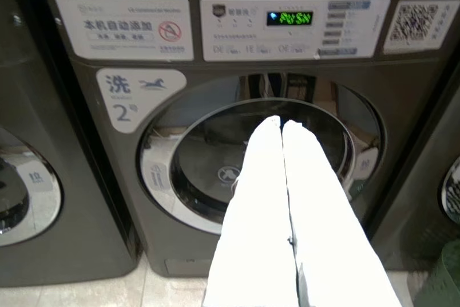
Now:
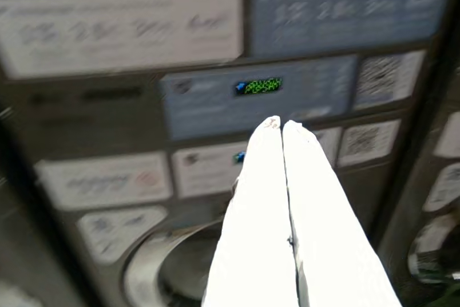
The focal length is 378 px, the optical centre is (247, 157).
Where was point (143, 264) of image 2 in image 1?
[159, 141]
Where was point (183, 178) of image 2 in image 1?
[208, 36]
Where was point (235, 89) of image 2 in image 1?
out of view
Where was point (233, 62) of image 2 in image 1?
out of view
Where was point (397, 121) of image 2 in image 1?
out of view
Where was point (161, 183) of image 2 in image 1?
[183, 39]
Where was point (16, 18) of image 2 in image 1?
out of view
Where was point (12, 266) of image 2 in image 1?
[29, 122]
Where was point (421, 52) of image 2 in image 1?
out of view
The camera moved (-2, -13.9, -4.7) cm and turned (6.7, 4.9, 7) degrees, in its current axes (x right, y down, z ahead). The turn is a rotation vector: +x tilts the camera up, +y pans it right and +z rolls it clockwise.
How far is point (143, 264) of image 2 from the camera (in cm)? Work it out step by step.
In image 1: (159, 141)
Lens distortion: small
Corrected for the turn = (159, 141) rotated by (-6.7, -4.9, -7) degrees = (125, 199)
Parallax in y = 199 - 264 = -65 px
Pixels from centre = 199 - 157 = 42 px
Depth = (focal length * move down - pixels from centre * move ahead) / parallax = (378 * (-13.9) - 42 * (-4.7)) / (-65) = (-5254.2 - (-197.4)) / (-65) = -5056.8 / (-65) = 77.8 cm
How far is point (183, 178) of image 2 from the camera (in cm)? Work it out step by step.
In image 1: (208, 36)
Lens distortion: small
Corrected for the turn = (208, 36) rotated by (-6.7, -4.9, -7) degrees = (165, 89)
Parallax in y = 89 - 178 = -89 px
Pixels from centre = 89 - 157 = -68 px
Depth = (focal length * move down - pixels from centre * move ahead) / parallax = (378 * (-13.9) - (-68) * (-4.7)) / (-89) = (-5254.2 - 319.6) / (-89) = -5573.8 / (-89) = 62.6 cm
